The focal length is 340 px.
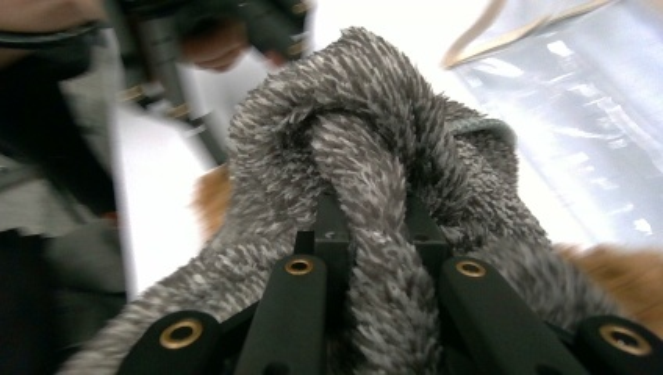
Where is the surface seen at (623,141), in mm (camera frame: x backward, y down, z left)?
(-255, -35, -221)

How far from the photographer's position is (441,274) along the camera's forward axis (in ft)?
0.23

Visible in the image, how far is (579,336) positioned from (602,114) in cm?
28.8

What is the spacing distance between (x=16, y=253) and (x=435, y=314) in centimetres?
35.9

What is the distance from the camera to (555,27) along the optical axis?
0.32 meters

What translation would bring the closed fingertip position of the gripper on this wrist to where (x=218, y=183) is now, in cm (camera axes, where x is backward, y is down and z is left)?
(-14.6, -0.9, 9.5)

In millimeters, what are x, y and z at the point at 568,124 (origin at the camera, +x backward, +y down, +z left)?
(-267, -50, -188)

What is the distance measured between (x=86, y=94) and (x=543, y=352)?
1.57 m

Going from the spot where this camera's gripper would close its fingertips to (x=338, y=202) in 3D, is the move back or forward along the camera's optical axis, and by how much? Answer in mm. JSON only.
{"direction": "back", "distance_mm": 21}

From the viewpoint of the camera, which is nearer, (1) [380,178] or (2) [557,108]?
(1) [380,178]

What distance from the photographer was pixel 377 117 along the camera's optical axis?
0.09 meters

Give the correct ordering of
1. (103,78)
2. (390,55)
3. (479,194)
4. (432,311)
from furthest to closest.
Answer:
(103,78)
(479,194)
(390,55)
(432,311)

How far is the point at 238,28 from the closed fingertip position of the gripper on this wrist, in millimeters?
145

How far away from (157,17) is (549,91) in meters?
0.29

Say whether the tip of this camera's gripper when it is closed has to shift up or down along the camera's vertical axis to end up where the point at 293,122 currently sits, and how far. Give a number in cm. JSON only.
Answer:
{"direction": "up", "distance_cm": 2.4}

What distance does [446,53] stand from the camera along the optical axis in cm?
30.2

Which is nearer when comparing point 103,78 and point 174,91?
point 174,91

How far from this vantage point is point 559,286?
8.2cm

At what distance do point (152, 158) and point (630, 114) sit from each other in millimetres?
388

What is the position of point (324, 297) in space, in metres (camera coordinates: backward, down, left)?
(-0.062, 0.020, 0.001)

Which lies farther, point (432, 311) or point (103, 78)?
point (103, 78)

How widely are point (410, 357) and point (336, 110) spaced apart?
0.195ft

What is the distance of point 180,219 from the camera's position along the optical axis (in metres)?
0.26

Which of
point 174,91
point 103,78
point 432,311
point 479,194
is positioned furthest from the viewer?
point 103,78

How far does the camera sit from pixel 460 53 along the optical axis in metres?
0.31

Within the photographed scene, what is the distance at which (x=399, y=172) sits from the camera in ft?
0.29

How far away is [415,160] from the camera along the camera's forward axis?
97 mm
